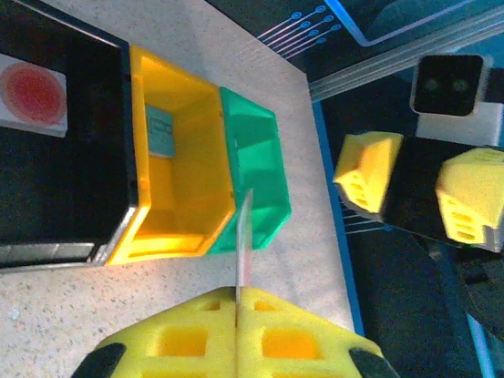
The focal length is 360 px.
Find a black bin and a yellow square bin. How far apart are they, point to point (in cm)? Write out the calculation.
Black bin: at (33, 200), depth: about 27.8 cm
Yellow square bin: at (185, 185), depth: about 39.2 cm
Gap across the image: about 10.7 cm
Depth gap = 39.2 - 27.8 = 11.4 cm
Distance = sqrt(gap across the image^2 + depth gap^2) = sqrt(10.7^2 + 11.4^2) = 15.6 cm
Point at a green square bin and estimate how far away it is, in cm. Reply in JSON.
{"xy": [253, 147], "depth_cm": 49.0}
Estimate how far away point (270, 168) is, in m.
0.471
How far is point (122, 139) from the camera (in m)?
0.272
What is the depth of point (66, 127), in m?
0.303
